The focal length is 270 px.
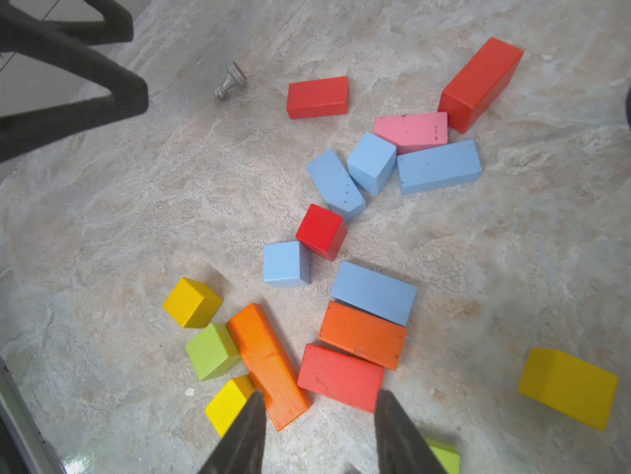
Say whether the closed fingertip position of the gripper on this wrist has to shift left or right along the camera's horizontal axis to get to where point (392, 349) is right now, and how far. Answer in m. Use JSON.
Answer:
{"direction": "right", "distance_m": 0.053}

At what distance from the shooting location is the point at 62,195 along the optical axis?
361mm

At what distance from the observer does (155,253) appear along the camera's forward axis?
290 millimetres

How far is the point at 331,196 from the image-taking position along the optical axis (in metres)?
0.237

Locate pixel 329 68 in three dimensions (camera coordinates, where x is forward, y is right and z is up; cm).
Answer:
(30.6, 1.6, 17.4)

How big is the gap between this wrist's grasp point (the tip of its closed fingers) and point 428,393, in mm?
134

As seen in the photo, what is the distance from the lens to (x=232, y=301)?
0.815ft

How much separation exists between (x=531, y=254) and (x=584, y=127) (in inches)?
4.33

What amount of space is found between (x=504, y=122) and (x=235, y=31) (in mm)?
341

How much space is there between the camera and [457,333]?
0.193 meters

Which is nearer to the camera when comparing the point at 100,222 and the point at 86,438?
the point at 86,438

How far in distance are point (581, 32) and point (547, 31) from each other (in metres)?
0.025

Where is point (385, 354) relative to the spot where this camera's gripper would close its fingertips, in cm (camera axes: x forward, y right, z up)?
(9.6, 4.8, -2.4)

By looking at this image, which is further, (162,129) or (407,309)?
(162,129)

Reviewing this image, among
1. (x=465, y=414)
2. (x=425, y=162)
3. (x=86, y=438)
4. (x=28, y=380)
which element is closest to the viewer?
(x=465, y=414)

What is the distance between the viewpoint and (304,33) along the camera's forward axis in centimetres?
33.2

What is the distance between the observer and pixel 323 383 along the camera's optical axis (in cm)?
19.3

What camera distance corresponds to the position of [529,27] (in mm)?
256

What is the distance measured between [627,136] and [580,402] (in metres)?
0.193

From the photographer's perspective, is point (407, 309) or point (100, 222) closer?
point (407, 309)

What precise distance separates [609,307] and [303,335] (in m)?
0.219

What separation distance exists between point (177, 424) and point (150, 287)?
126 mm

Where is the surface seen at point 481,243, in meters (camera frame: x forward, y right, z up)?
(0.208, 0.132, -0.005)

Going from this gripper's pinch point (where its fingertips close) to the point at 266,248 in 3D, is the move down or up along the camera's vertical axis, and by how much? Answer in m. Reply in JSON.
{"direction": "up", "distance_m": 0.046}

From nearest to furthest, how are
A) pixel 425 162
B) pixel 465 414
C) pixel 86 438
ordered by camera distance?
pixel 465 414 → pixel 425 162 → pixel 86 438

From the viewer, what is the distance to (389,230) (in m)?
0.230

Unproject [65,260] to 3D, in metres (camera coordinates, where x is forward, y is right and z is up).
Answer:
(0.325, -0.301, -0.026)
